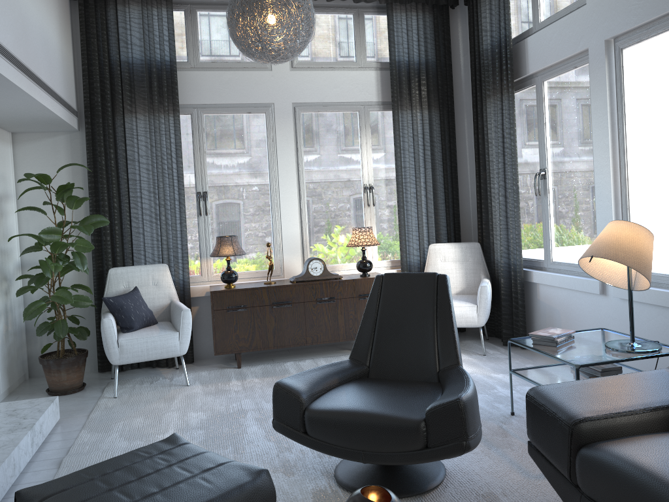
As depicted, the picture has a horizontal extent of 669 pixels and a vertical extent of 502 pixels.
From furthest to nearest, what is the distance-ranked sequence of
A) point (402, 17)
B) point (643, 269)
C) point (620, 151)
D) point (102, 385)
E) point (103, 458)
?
1. point (402, 17)
2. point (102, 385)
3. point (620, 151)
4. point (103, 458)
5. point (643, 269)

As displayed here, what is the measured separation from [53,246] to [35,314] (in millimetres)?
460

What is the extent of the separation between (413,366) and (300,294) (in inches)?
73.2

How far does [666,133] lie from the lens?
10.4 feet

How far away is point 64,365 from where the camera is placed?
3.92 metres

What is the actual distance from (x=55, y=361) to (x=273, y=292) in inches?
61.0

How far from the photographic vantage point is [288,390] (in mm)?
2368

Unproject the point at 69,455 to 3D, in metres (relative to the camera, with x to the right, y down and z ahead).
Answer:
(-1.31, 1.13, 2.86)

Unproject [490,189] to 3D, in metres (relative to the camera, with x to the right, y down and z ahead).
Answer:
(1.30, -0.32, 4.82)

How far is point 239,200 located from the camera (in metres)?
4.84

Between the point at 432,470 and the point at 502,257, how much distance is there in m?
2.47

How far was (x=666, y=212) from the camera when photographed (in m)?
3.21

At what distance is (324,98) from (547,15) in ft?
6.08

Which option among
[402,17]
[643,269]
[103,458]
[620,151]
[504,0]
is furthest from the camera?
[402,17]

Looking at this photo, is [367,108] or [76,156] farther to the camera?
[367,108]

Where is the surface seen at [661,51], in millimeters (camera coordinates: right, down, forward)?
(1793, -963, 3174)

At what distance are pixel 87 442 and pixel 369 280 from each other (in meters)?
2.30

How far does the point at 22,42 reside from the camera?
314 cm

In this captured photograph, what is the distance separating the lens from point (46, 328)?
3.95 m

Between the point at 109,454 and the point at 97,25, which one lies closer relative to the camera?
the point at 109,454

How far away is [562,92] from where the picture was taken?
4.04 m

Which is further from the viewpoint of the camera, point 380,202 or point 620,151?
point 380,202

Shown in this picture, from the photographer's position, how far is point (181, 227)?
15.0 ft
